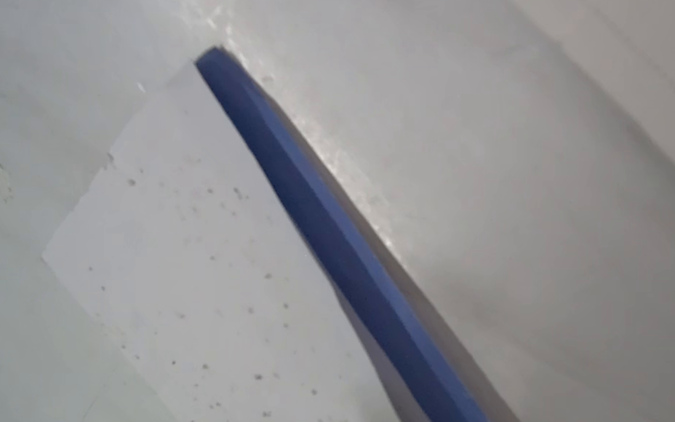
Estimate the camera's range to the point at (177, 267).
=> 12.4 cm
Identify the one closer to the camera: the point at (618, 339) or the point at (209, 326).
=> the point at (618, 339)
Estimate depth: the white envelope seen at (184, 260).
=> 12.2 cm
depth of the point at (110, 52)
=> 11.3 cm
